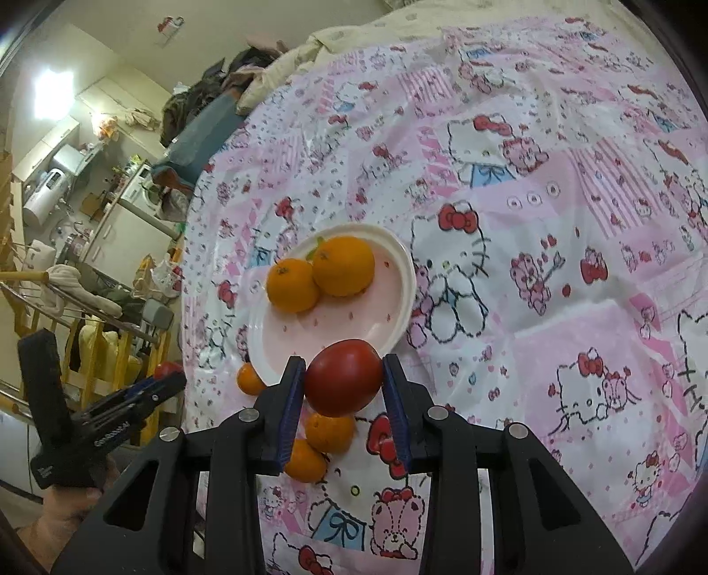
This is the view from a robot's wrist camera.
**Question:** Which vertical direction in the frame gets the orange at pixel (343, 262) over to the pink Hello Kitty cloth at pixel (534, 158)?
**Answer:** Up

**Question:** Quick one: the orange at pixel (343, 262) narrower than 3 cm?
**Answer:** No

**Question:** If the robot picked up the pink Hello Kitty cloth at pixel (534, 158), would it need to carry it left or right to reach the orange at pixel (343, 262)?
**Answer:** Left

